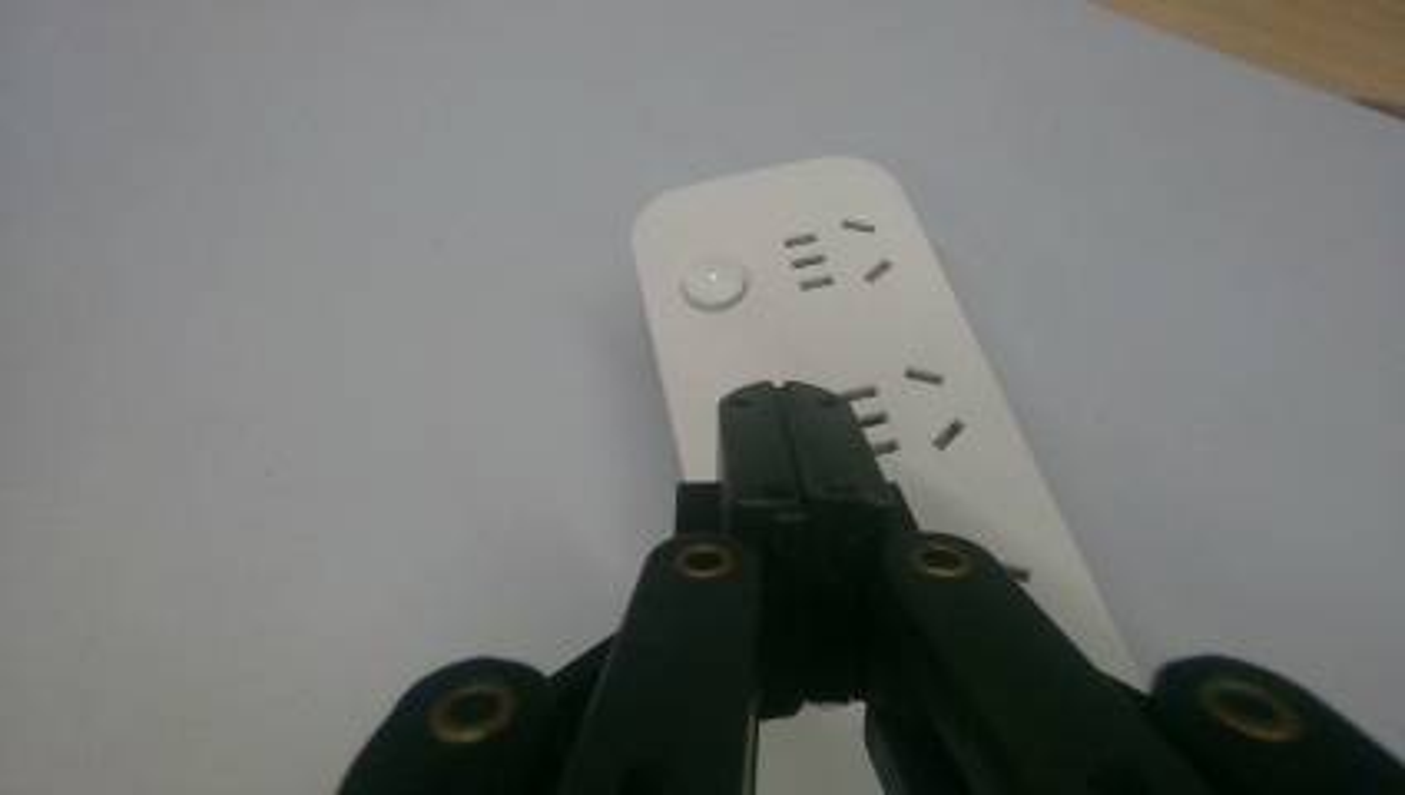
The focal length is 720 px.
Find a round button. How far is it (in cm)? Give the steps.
Location: (714, 273)
Edges: (684, 283), (747, 283)
Span in pixels = 747 − 684 = 63 px
Physical span ≈ 1.4 cm
Distance = focal length × physical span ÷ span in pixels = 720 × 1.4 ÷ 63 = 16.0 cm
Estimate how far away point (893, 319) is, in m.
0.155
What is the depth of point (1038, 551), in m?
0.130
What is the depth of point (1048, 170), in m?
0.215
